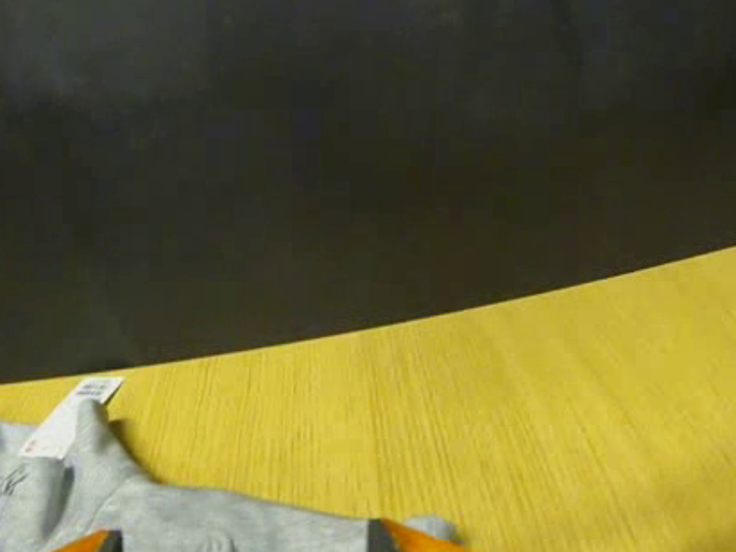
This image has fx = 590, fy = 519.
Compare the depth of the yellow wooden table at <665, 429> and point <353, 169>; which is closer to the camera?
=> The yellow wooden table at <665, 429>, I think.
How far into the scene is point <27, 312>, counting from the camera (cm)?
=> 38 centimeters or so.
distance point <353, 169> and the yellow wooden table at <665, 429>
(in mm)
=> ~249 millimeters
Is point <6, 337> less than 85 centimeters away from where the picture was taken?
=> Yes
